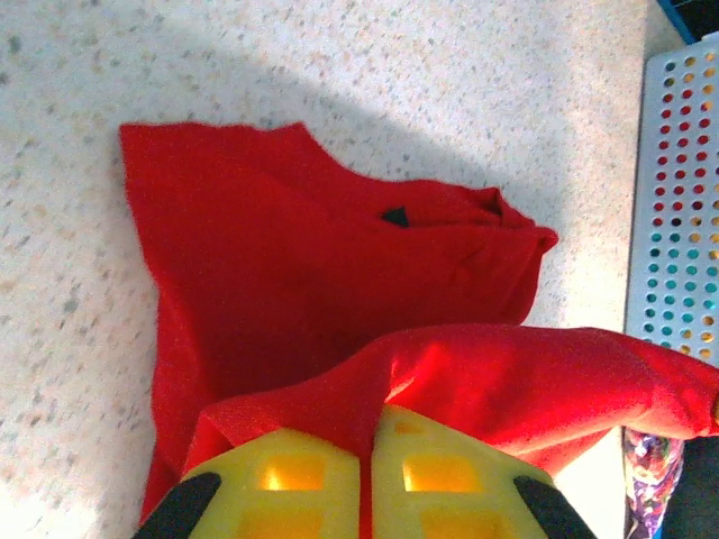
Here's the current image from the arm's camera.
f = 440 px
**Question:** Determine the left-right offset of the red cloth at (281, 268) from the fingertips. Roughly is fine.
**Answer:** left by 4 cm

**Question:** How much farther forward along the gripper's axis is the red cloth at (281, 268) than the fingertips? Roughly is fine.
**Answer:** 10 cm

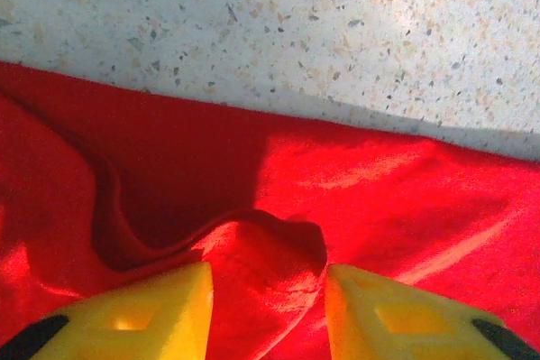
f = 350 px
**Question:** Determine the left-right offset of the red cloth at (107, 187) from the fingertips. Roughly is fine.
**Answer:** left by 4 cm

